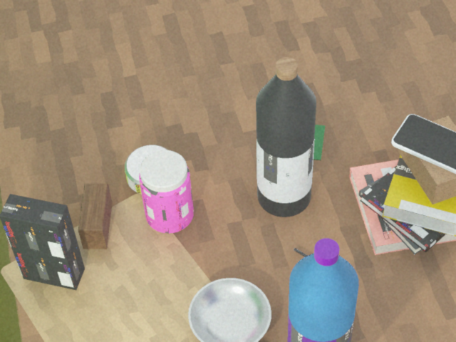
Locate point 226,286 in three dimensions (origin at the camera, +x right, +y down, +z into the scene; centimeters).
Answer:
(-0.3, 17.5, 151.7)

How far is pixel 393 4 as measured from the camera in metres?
1.895

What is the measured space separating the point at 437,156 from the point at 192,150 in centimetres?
42.7

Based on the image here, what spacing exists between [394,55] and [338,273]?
70.0 centimetres

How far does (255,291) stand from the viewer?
1505 mm

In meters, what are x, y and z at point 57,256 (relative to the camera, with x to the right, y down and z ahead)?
(-0.251, 0.125, 1.468)

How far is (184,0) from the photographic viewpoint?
192.1 cm

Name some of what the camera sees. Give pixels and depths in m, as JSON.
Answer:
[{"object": "jar", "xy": [166, 191], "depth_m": 1.507}, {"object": "block", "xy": [95, 216], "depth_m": 1.556}]

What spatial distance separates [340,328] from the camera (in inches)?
50.60

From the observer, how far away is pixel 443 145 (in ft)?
4.927

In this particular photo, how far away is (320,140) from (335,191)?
106 mm

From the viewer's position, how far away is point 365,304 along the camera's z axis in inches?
59.45

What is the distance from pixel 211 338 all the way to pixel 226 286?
8.6cm

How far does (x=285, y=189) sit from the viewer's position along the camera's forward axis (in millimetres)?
1549

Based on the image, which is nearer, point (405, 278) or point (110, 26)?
point (405, 278)

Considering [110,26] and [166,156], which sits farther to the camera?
[110,26]

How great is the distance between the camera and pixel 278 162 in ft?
4.908

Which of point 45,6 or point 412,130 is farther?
point 45,6
